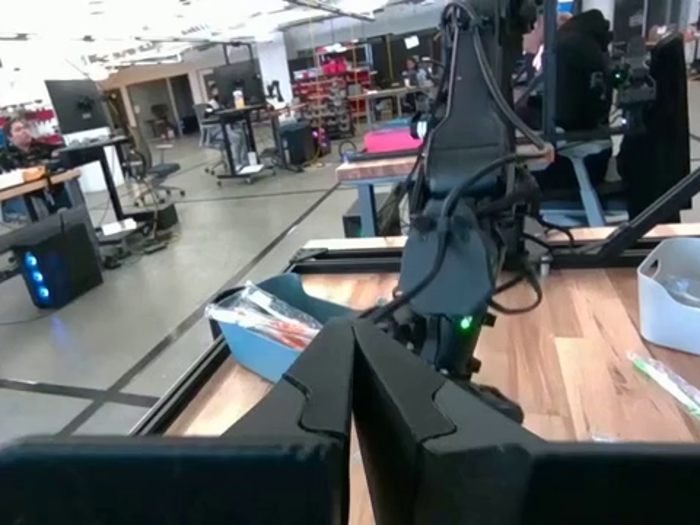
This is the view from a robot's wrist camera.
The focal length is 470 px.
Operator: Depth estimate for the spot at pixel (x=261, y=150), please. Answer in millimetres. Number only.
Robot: 6188
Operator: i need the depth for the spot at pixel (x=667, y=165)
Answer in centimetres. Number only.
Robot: 159.2
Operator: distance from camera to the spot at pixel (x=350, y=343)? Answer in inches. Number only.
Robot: 3.5
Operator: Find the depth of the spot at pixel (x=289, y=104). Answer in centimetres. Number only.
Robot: 557.7
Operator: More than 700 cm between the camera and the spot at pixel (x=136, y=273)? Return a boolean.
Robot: false
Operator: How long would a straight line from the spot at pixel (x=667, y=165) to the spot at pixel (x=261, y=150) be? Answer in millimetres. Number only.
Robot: 5221
